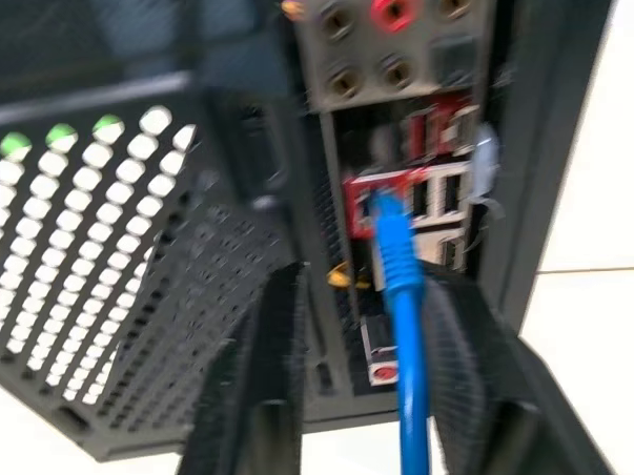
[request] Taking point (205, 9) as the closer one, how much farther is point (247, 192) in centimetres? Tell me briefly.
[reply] Estimated 2.7 cm.
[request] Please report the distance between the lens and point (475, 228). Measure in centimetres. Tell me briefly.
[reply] Maybe 12.4 cm.
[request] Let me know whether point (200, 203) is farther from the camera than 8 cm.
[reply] yes
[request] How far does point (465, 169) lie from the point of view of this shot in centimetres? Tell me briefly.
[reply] It's about 11.0 cm away.
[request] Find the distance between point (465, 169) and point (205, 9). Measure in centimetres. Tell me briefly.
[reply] I'd say 7.3 cm.
